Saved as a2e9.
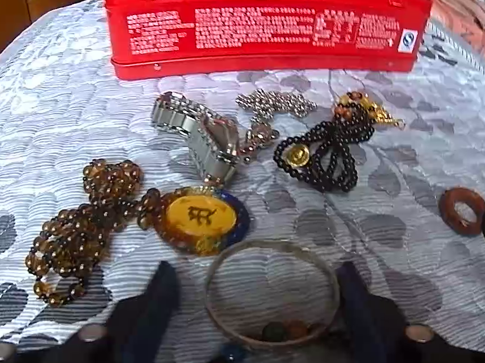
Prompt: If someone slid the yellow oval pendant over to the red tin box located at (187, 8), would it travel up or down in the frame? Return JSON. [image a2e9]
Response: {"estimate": "up"}

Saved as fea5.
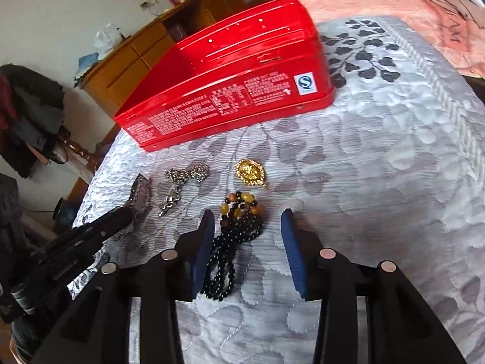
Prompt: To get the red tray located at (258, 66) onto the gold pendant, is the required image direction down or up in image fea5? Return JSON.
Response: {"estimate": "down"}

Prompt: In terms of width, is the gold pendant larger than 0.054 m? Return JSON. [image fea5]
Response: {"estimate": false}

